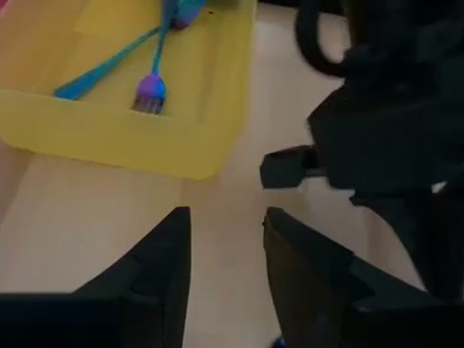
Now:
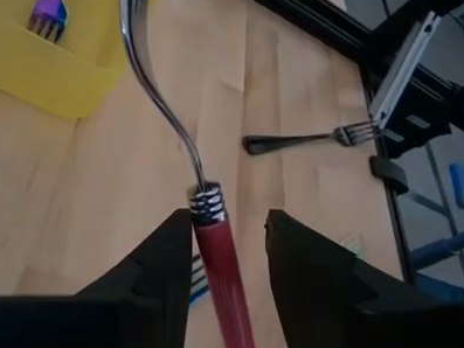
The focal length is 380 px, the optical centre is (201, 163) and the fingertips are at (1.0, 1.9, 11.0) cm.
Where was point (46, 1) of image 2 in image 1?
[146, 81]
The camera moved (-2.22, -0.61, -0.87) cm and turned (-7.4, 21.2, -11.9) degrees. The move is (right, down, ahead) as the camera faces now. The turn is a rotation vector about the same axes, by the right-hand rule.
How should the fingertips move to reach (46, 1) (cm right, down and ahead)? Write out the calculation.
In image 1: (146, 81)
Lens distortion: small
Corrected for the turn = (146, 81) rotated by (7.4, -21.2, 11.9) degrees = (10, -14)
Parallax in x = 10 − 46 = -36 px
Pixels from centre = 10 − 201 = -191 px
Depth = (focal length × move right − pixels from centre × move ahead) / parallax = (380 × (-2.22) − (-191) × (-0.87)) / (-36) = (-843.6 − 166.17) / (-36) = -1009.77 / (-36) = 28.0 cm
Right of the camera ≈ -11.6 cm
Down from the camera ≈ -12.1 cm
From the fingertips = (right, down, depth) − fingertips = (-11.6, -12.1, 28.0) − (1.0, 1.9, 11.0) = (-12.6, -14.0, 17.0) cm
If I closed now, would that point be between the fingertips? no
